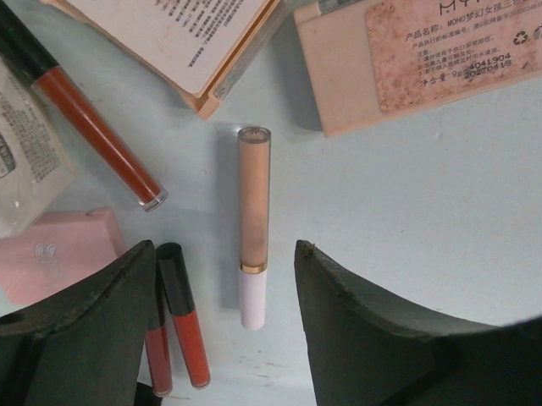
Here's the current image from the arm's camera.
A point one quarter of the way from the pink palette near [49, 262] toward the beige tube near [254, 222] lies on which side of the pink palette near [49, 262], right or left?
right
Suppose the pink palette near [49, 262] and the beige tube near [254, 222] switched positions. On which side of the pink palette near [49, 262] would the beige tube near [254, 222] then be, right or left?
left
